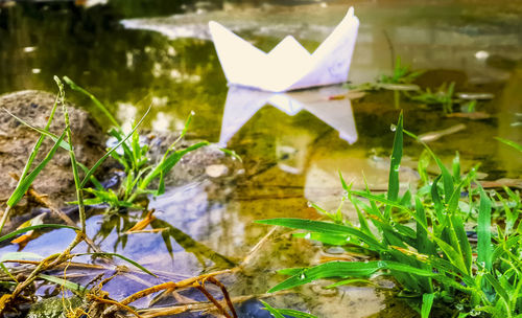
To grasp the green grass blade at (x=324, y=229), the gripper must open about 0.8 centimetres.
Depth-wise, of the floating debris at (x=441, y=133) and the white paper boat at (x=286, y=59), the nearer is the floating debris.
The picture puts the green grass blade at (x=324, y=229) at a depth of 54.6 centimetres.
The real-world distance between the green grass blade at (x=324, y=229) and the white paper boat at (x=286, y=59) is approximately 40.3 centimetres.
